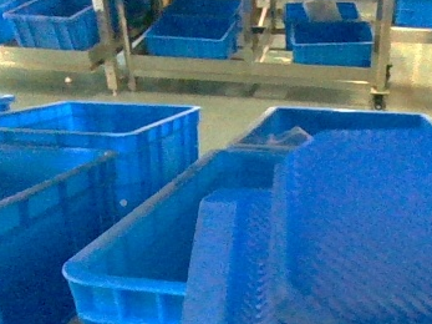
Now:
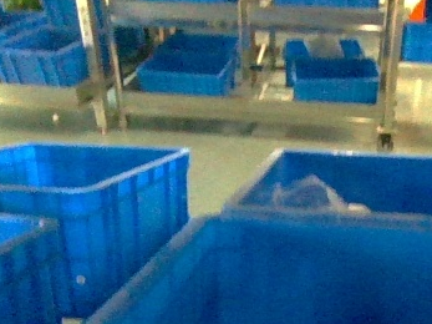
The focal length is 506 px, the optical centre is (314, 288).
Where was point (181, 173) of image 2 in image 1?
[192, 127]
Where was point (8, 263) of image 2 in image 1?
[91, 175]
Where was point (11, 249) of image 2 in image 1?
[91, 168]
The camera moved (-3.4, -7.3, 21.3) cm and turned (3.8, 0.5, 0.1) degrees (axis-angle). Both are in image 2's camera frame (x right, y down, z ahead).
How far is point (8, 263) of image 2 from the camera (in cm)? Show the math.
Same point in image 1: (91, 175)
Lens distortion: small
Without the rotation = (91, 175) rotated by (-3.8, -0.5, -0.1) degrees = (88, 210)
Disparity in x = 88 - 8 = 80 px
Pixels from centre = 88 - 314 = -226 px
Depth = (focal length · move right - pixels from centre · move ahead) / disparity = (506 · (-3.4) - (-226) · 21.3) / 80 = (-1720.4 - (-4813.8)) / 80 = 3093.4 / 80 = 38.7 cm
